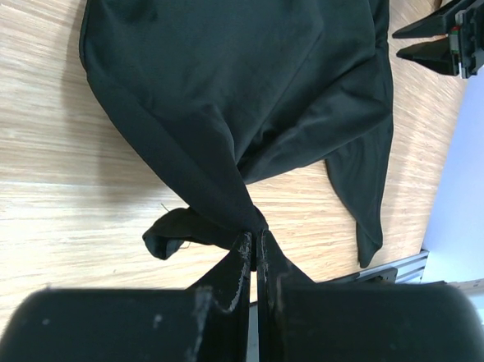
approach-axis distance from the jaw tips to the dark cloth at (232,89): 7.2 in
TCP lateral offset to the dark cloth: Left: 0.9 in
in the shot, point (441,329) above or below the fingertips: Below
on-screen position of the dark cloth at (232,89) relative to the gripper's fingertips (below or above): Above
